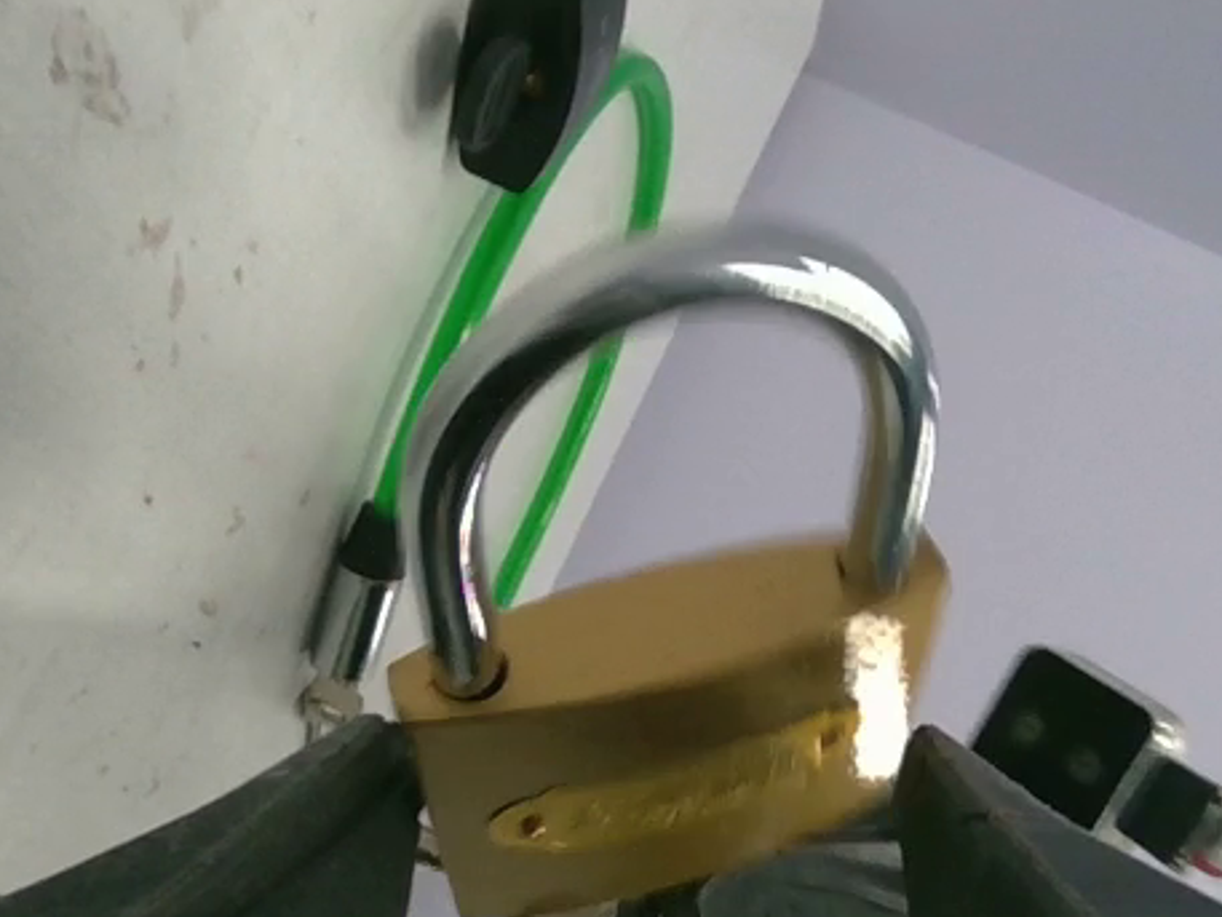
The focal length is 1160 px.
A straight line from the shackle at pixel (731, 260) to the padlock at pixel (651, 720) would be 2.0 inches long.
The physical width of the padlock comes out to 2.5 inches.
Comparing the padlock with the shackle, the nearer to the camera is the shackle.
